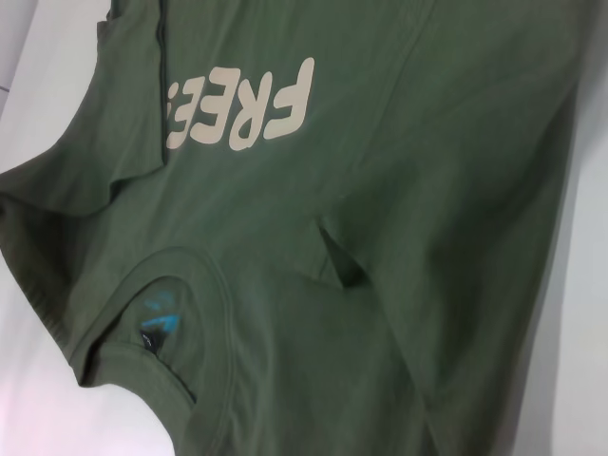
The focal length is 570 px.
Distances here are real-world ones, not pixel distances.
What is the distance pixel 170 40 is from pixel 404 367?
0.35 metres

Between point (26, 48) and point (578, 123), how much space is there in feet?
2.64

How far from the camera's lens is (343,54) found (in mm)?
312

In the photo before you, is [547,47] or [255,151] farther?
[255,151]

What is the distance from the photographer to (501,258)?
222 millimetres

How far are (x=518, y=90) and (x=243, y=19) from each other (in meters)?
0.23

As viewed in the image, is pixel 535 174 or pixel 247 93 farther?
pixel 247 93

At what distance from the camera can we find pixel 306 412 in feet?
0.86

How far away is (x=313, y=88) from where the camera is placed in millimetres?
324

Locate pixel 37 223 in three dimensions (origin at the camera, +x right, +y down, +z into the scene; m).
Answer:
(-0.239, -0.006, 0.511)

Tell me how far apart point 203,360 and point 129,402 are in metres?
0.09

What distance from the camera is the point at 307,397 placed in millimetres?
265

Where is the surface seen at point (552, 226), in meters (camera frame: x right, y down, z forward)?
(0.092, -0.002, 0.219)

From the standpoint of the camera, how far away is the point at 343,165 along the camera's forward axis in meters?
0.29

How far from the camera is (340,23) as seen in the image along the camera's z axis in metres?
0.32

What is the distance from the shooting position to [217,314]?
13.12 inches

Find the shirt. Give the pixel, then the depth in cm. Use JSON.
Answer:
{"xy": [427, 190], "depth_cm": 24.2}

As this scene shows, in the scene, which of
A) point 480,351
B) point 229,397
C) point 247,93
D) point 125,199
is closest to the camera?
point 480,351
